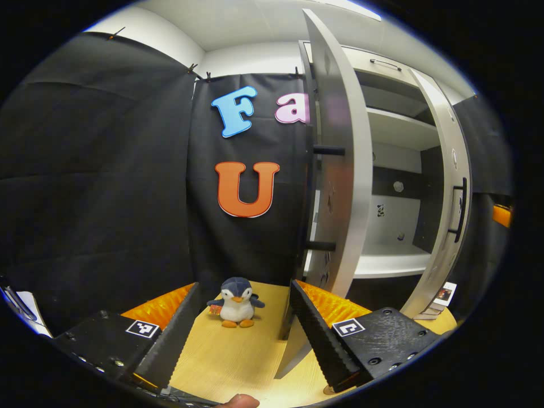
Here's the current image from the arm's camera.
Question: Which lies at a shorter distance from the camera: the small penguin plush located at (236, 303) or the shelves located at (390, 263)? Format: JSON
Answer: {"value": "shelves"}

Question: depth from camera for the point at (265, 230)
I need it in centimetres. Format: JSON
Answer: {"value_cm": 94.1}

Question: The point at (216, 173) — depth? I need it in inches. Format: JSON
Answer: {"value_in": 36.6}

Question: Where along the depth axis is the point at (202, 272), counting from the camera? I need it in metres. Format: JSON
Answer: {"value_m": 1.006}

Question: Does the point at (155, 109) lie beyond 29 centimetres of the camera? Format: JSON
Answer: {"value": true}

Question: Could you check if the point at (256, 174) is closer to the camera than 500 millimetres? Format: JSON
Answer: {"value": false}

